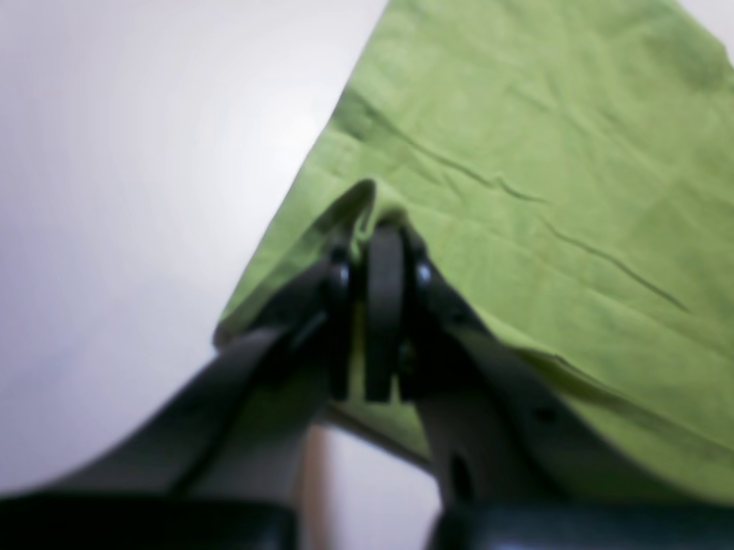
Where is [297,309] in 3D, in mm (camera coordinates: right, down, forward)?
(-15, 7, 87)

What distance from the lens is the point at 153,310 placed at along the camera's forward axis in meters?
0.15

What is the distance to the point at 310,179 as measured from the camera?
0.18m

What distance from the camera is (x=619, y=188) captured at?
0.24 metres

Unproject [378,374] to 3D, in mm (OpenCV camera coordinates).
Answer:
(3, 24, 100)

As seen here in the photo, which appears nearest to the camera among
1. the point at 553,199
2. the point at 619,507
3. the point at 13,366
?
the point at 619,507

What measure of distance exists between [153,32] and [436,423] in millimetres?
183

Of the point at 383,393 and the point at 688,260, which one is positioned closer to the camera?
the point at 383,393

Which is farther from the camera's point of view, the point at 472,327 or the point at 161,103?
the point at 161,103

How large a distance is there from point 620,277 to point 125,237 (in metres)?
0.24

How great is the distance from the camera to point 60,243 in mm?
149

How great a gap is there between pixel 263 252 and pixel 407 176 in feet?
0.26

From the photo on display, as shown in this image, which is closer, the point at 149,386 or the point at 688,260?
the point at 149,386

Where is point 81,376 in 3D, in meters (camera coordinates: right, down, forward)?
(-0.101, 0.036, 0.146)

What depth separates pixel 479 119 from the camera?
218 millimetres

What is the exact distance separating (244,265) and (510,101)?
0.17m

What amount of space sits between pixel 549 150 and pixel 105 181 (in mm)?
216

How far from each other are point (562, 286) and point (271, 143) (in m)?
0.16

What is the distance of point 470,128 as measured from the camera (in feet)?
0.70

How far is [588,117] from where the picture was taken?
24.7 cm

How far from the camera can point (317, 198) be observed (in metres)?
0.18

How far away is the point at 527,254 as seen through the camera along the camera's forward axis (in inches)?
8.31

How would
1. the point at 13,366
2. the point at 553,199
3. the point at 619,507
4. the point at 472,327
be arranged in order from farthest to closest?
1. the point at 553,199
2. the point at 13,366
3. the point at 472,327
4. the point at 619,507
